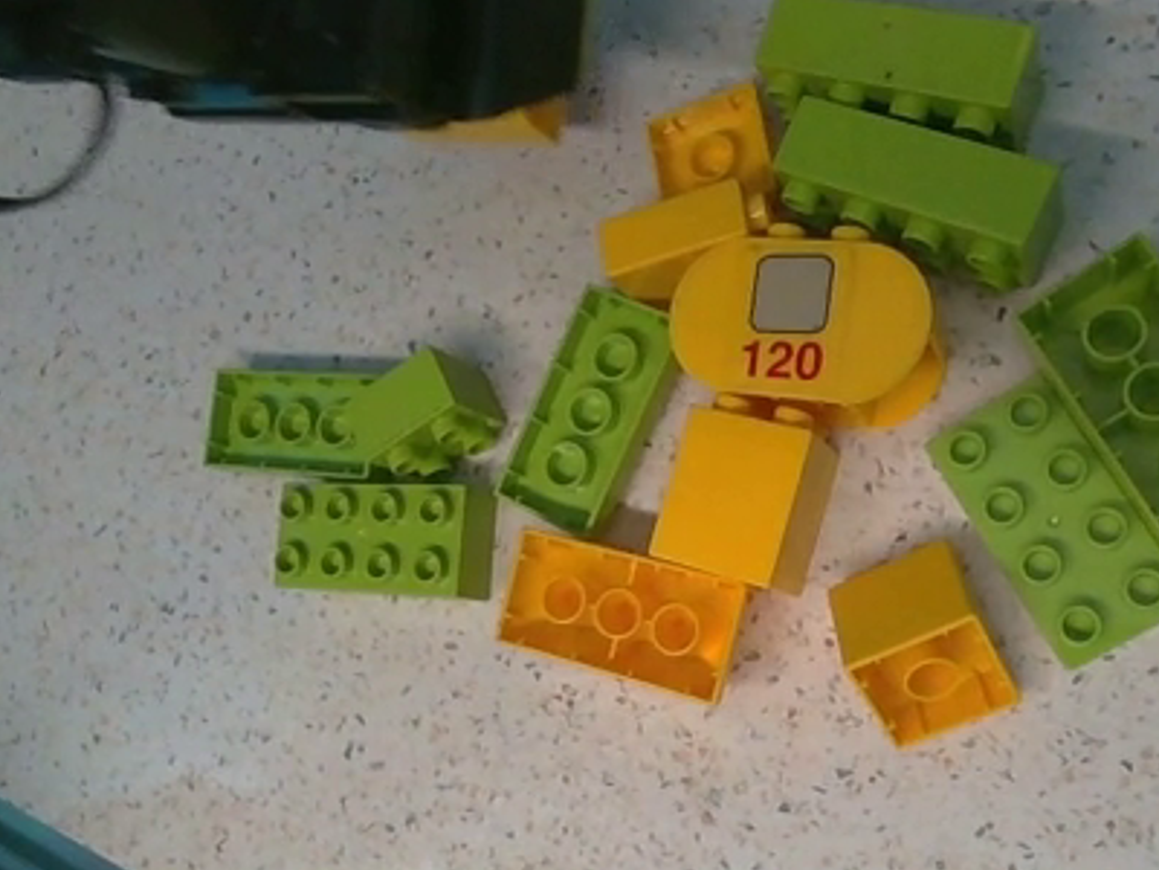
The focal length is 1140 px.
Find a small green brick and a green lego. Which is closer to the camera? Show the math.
Small green brick: at (352, 537), depth ≈ 32.7 cm
Green lego: at (1021, 465), depth ≈ 26.5 cm
Comparison: 26.5 < 32.7
Closer to the camera: green lego
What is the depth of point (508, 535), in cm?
32.7
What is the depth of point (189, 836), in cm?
36.7
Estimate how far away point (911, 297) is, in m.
0.256
